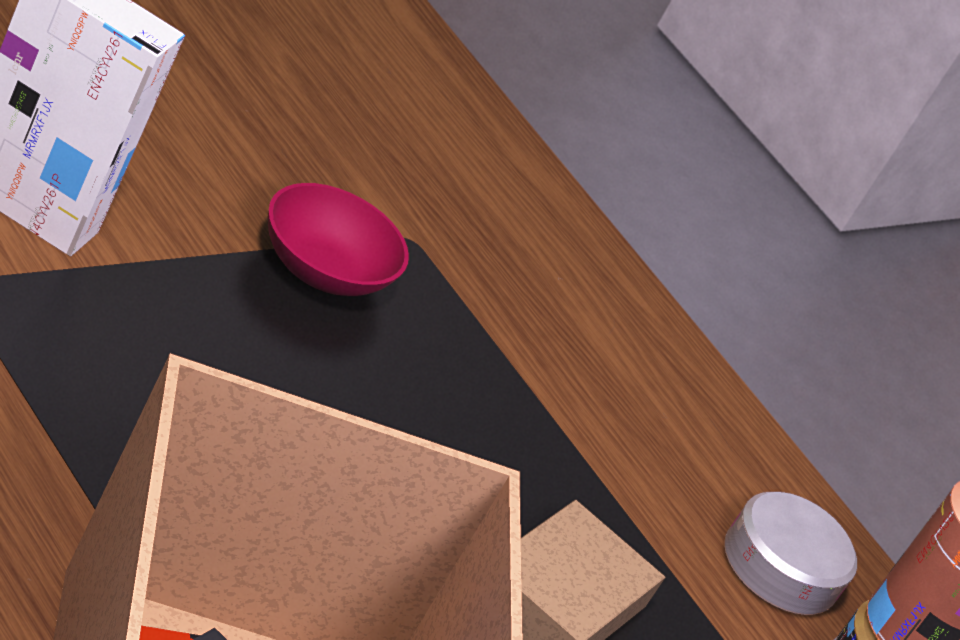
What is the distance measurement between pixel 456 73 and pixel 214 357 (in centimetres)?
47.1

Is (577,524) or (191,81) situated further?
(191,81)

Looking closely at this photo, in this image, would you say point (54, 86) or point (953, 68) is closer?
point (54, 86)

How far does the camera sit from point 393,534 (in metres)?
1.397

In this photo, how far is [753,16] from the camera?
3.775 meters

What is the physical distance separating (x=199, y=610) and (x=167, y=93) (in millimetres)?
506

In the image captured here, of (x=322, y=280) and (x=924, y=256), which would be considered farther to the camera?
(x=924, y=256)

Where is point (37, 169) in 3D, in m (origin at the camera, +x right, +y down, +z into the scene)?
(-0.279, -0.095, 1.608)

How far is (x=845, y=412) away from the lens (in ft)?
10.973

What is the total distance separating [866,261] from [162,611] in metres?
2.368

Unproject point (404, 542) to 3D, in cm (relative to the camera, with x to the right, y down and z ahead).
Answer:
(-4.1, 12.2, 140.0)

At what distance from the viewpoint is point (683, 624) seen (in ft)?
5.299

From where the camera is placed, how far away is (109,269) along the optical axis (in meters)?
1.637

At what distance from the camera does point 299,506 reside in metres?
1.384

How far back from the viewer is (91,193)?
5.255ft

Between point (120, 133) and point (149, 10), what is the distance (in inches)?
13.12

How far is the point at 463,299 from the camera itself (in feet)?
5.841
